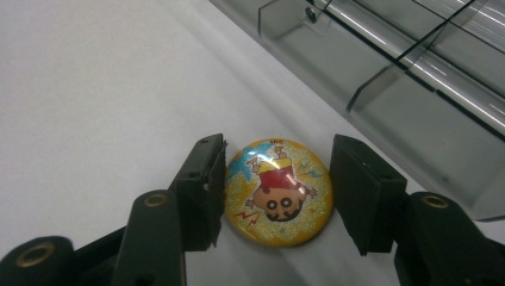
- Give me the range from the camera to the round badge at column 278, row 187.
- 3.4 in
- How wide must the gripper open to fit around the round badge at column 278, row 187?
- 1.4 in
